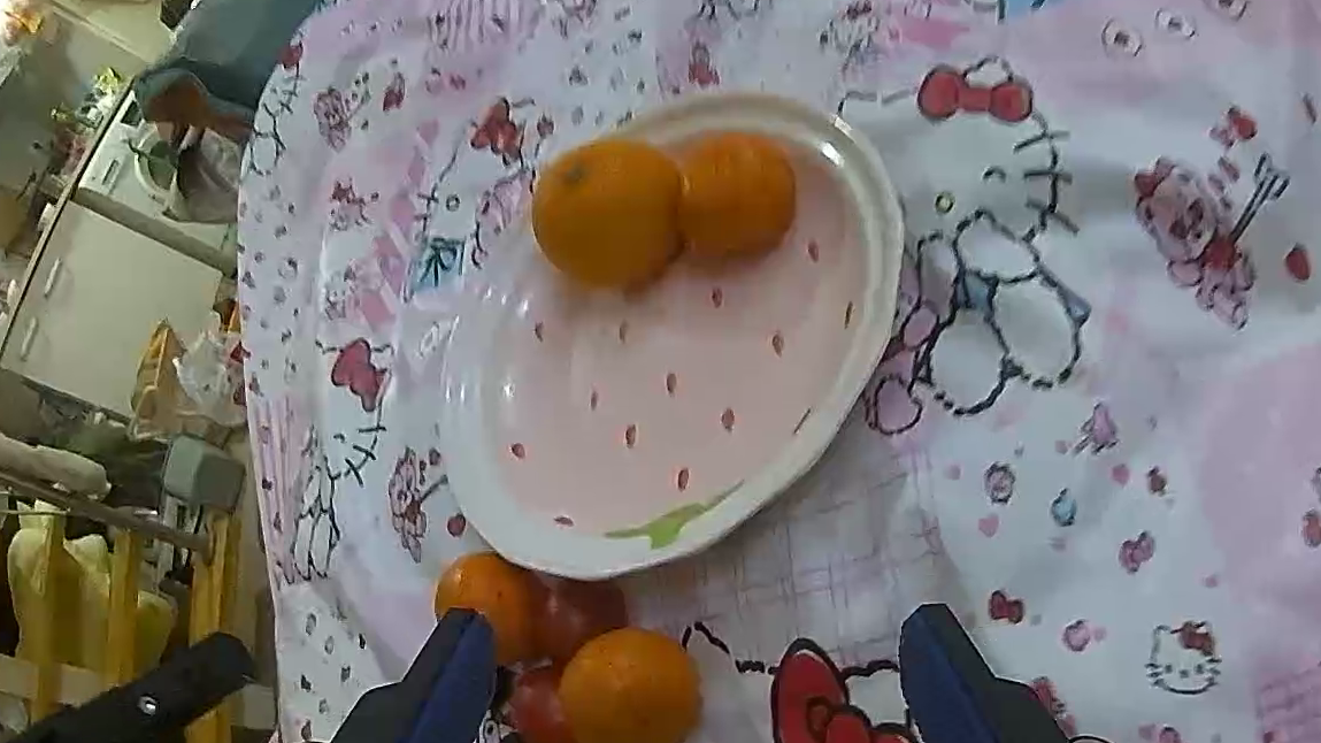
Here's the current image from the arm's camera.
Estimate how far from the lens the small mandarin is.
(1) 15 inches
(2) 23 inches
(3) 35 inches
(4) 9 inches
(4) 9 inches
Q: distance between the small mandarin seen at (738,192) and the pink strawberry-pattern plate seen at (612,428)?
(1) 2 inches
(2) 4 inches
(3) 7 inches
(2) 4 inches
